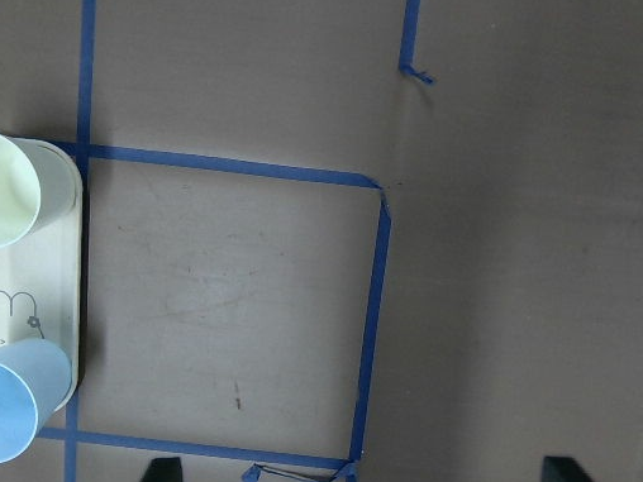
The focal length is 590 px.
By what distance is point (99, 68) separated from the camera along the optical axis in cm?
44.9

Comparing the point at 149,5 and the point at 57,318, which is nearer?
the point at 149,5

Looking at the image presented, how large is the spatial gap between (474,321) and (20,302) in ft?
1.203

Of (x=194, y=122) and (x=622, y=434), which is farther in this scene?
(x=622, y=434)

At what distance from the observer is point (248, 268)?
1.536 ft

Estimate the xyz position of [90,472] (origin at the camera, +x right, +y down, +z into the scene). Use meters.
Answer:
(-0.197, 0.198, 0.496)

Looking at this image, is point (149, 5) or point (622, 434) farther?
point (622, 434)

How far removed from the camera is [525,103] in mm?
446

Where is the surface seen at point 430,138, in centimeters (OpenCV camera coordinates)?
(8.4, -7.8, 45.1)

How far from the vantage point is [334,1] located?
439 millimetres

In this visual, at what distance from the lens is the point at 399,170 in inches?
17.90

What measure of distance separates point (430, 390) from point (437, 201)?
0.155m

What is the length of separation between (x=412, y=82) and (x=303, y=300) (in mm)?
188

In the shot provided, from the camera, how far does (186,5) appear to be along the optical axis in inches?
17.36

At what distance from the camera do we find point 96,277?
0.472 m

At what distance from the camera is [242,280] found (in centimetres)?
47.0

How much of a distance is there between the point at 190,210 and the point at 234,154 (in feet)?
0.184

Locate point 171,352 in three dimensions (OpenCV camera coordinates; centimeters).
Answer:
(-12.3, 9.1, 47.9)

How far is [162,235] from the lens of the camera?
18.34 inches

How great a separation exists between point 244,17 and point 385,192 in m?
0.168

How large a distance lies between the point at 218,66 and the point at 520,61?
227 millimetres
